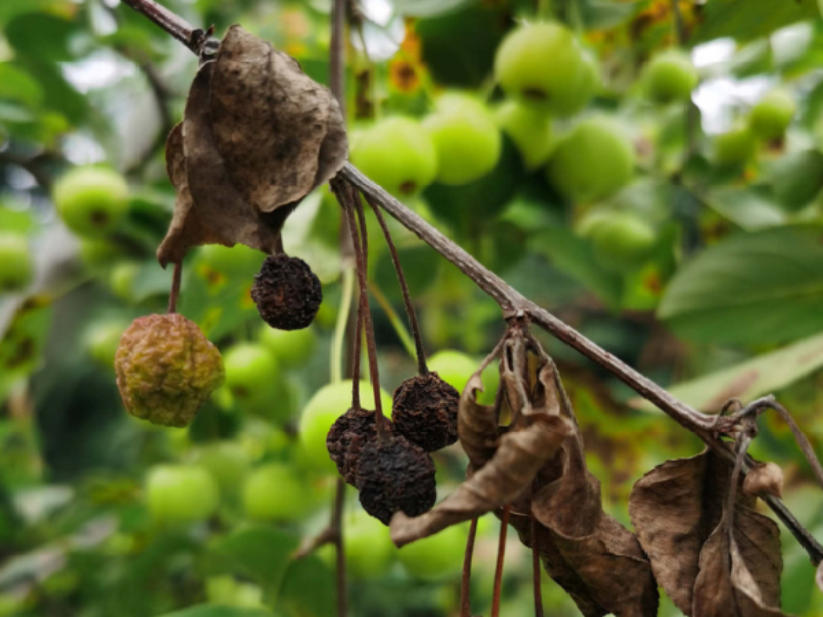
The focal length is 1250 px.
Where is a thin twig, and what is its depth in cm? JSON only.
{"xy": [403, 289], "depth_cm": 16.9}
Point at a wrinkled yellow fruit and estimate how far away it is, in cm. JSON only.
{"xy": [166, 369], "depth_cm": 17.7}
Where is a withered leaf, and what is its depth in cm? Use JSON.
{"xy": [207, 188], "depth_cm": 16.1}
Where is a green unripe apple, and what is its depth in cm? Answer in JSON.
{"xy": [539, 65], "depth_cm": 27.7}
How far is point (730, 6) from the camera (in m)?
0.27
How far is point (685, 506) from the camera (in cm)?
17.2
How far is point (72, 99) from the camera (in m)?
0.38
